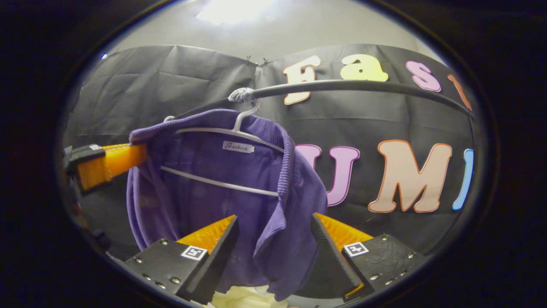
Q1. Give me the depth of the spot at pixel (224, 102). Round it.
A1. 9 inches

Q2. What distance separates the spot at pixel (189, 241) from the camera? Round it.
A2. 3 inches

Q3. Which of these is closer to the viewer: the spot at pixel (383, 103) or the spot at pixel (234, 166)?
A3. the spot at pixel (234, 166)

